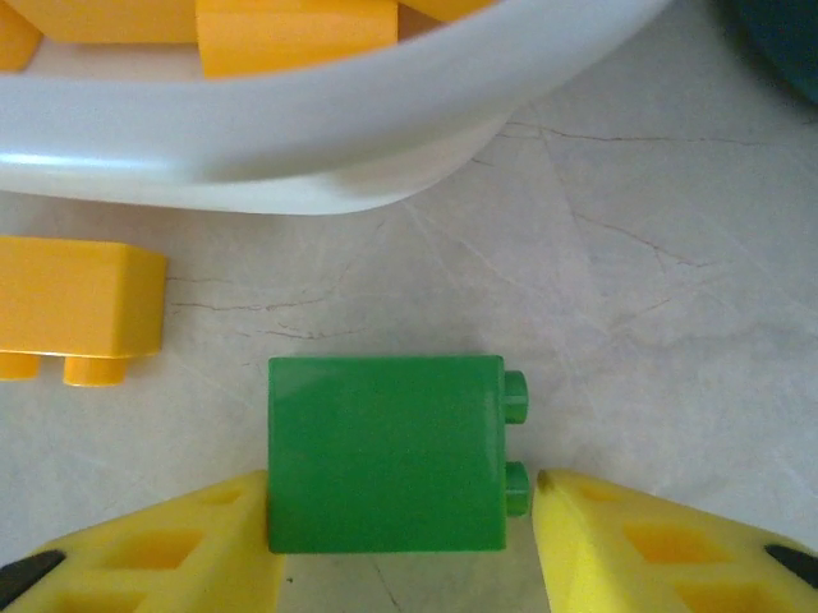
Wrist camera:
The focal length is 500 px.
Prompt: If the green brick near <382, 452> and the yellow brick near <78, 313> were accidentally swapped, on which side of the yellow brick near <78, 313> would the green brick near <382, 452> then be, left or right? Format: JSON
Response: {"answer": "left"}

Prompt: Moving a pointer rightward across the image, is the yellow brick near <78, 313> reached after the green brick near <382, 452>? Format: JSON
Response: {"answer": "no"}

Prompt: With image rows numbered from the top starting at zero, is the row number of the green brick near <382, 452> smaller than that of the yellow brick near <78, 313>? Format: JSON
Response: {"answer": "no"}

